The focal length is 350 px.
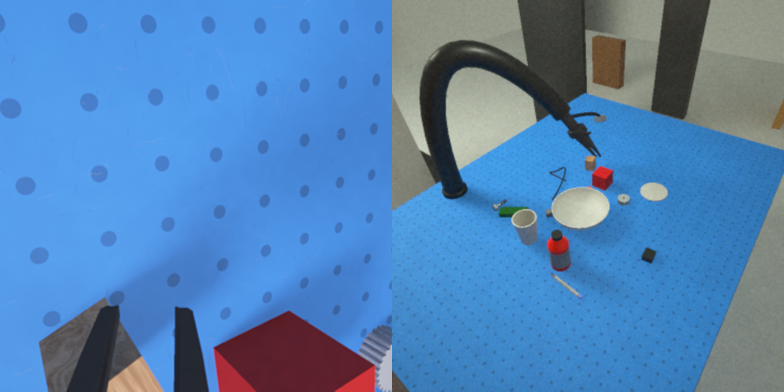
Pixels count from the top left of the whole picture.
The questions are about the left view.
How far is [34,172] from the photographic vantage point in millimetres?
137

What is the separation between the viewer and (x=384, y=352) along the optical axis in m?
0.264

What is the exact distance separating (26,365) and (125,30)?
0.152 m

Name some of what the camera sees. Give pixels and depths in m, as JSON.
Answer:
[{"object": "block", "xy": [70, 346], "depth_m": 0.140}, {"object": "gear", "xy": [388, 356], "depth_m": 0.265}]

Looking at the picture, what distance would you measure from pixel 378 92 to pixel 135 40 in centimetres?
16.6

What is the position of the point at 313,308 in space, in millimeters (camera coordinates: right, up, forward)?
(78, -75, 241)

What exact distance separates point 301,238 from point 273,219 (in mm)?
28

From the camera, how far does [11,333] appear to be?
14.4cm

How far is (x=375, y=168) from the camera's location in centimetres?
24.6

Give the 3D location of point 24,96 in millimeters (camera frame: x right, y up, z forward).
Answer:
(-66, 39, 131)

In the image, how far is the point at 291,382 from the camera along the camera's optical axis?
17.4 cm

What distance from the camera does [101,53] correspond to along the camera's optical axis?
142 mm

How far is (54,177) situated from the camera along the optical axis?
0.464ft

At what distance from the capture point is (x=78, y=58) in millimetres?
138
